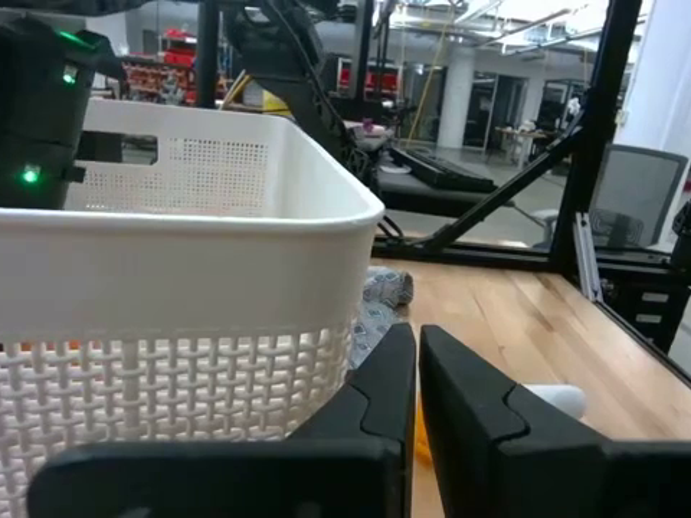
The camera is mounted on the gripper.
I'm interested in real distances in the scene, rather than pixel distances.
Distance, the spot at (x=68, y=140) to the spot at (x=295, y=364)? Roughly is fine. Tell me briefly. 24 cm
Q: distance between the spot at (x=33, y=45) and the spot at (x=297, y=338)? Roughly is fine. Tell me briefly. Somewhere around 24 cm.
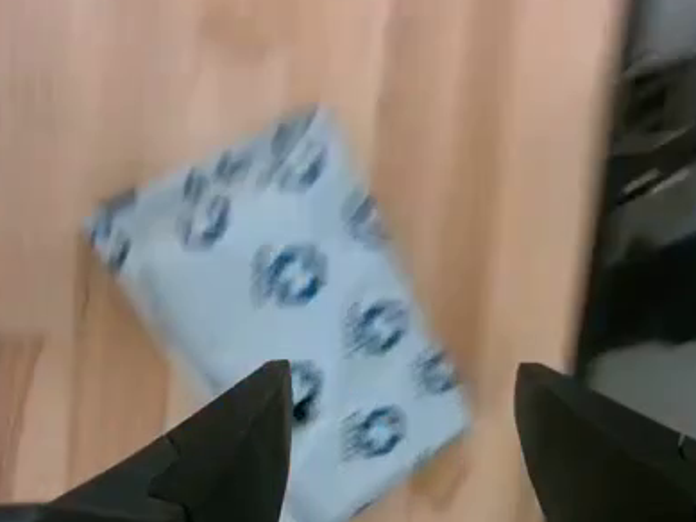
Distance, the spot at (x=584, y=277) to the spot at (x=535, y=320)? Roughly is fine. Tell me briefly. 5 cm
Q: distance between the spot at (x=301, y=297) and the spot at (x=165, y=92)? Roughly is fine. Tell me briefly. Somewhere around 13 cm.
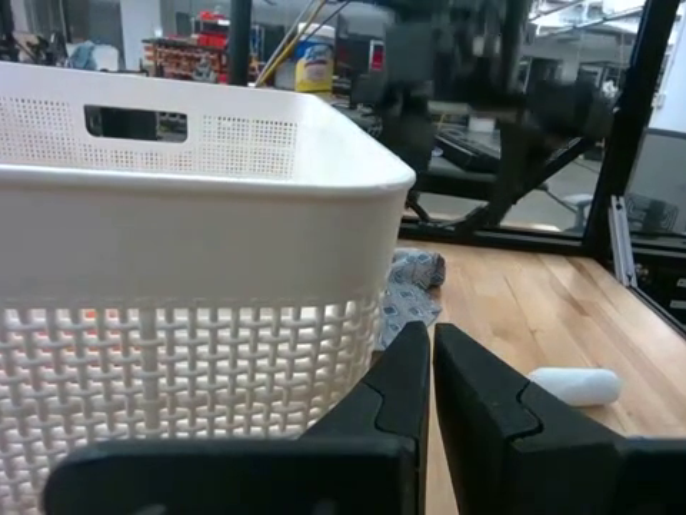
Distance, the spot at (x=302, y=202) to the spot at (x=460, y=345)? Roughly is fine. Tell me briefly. 4 cm
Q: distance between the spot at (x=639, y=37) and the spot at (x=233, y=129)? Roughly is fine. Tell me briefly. Somewhere around 58 cm.
